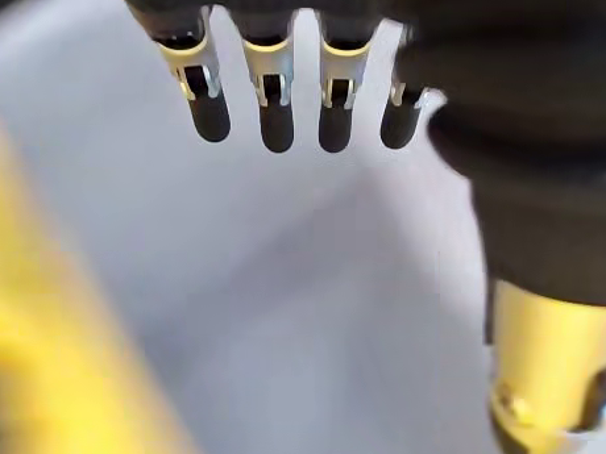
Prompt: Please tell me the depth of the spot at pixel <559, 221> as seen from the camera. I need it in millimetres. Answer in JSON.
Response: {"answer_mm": 54}

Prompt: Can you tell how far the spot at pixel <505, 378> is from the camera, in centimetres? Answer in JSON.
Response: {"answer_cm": 7.1}

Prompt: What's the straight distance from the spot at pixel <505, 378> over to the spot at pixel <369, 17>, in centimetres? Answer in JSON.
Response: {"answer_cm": 8.4}

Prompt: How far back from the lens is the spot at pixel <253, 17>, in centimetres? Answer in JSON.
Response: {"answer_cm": 11.7}

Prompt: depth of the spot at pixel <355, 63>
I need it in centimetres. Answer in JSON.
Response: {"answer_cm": 14.3}

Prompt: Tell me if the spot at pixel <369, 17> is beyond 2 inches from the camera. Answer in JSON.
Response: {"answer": true}

